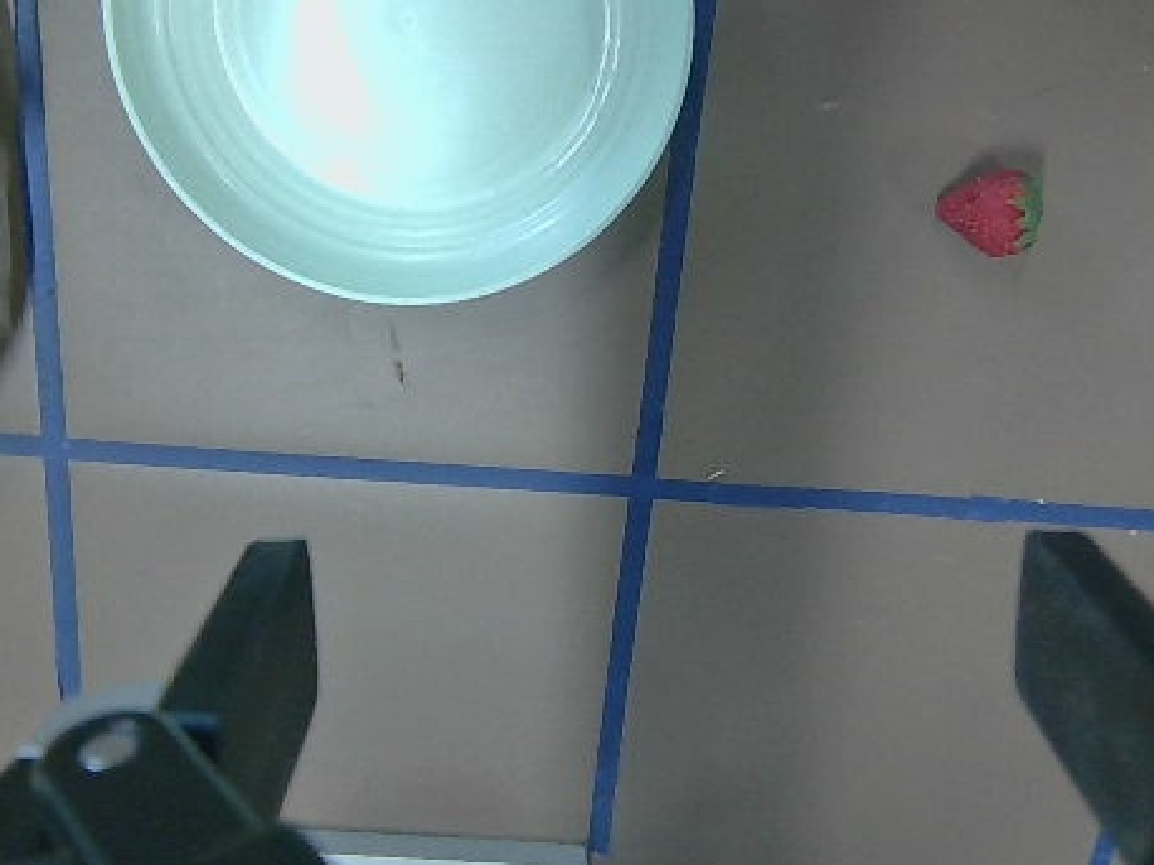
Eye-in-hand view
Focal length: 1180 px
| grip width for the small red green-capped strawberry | 0.038 meters |
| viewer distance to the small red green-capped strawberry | 0.422 meters |
